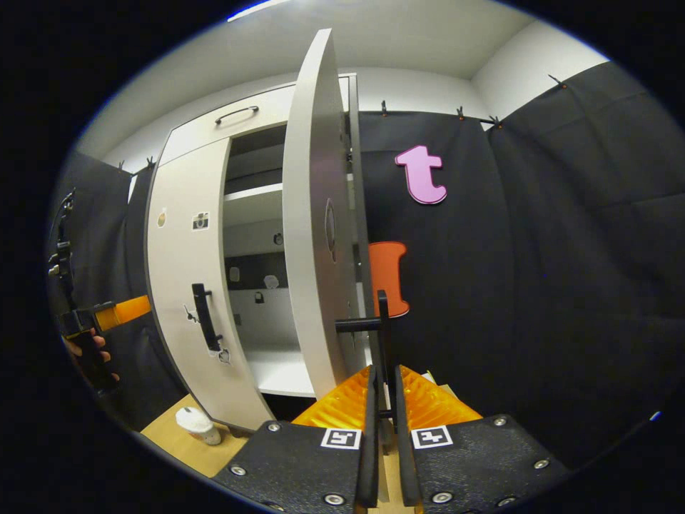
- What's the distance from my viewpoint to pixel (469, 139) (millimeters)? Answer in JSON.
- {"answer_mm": 728}
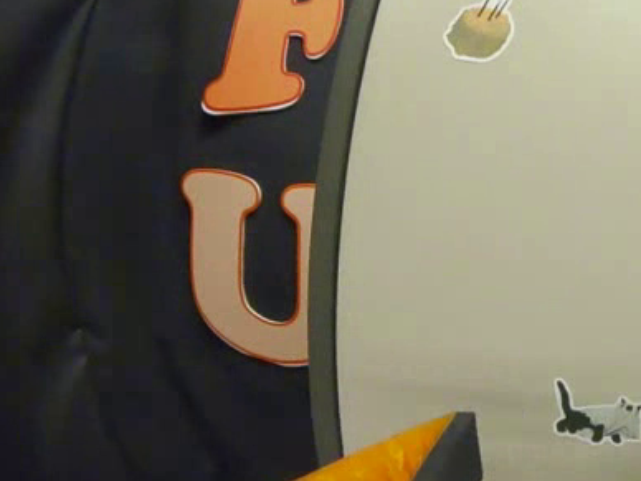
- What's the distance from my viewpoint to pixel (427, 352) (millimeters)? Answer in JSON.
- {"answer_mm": 281}
